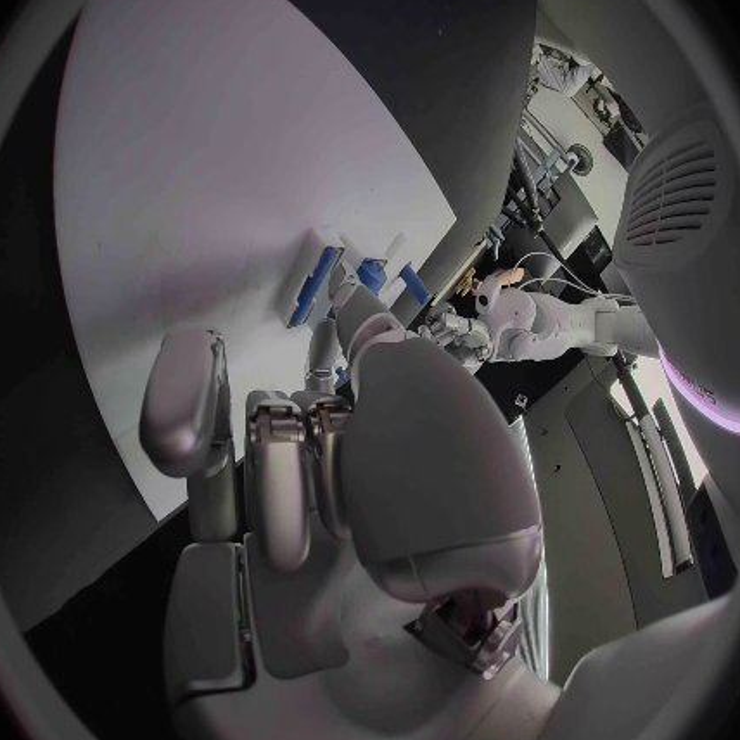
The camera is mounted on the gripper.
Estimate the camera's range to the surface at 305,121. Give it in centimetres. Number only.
6.7
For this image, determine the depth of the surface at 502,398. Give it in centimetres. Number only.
246.3
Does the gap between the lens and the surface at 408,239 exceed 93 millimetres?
Yes.
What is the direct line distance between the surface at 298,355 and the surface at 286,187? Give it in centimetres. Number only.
15.6
